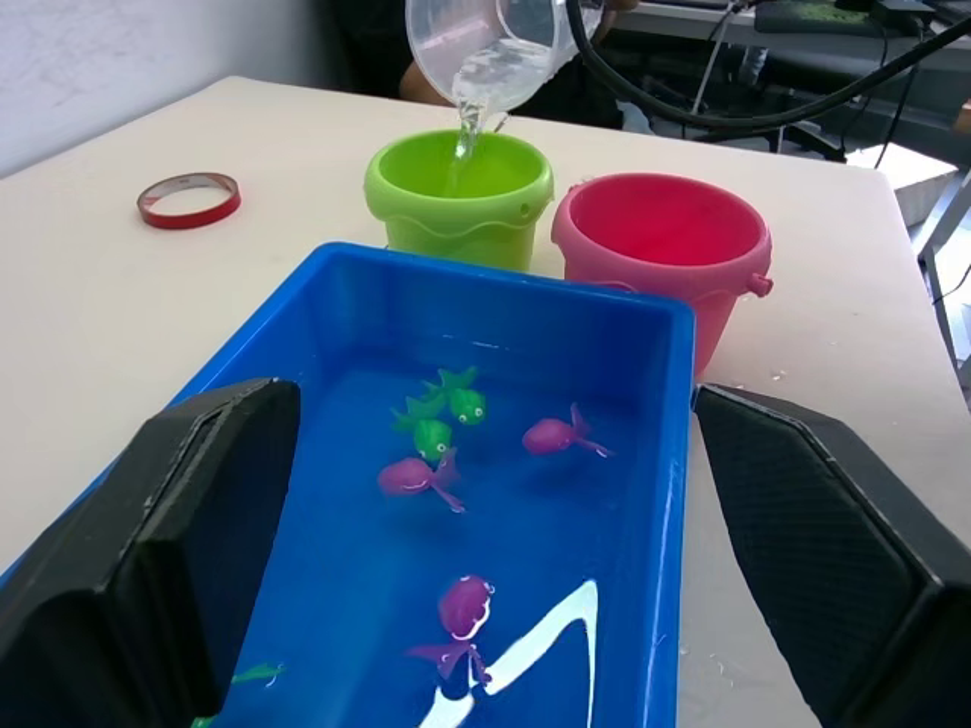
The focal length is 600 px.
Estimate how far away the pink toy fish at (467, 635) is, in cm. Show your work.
Actual size ≈ 3.1 cm
Endpoints: (443, 675), (489, 602)
Size in pixels = √((489 − 443)² + (675 − 602)²) = 86 px
Depth = focal length × actual size / size in pixels = 600 × 3.1 / 86 = 21.6 cm
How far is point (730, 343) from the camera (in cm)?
38.5
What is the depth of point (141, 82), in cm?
69.8
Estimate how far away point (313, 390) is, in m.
0.31
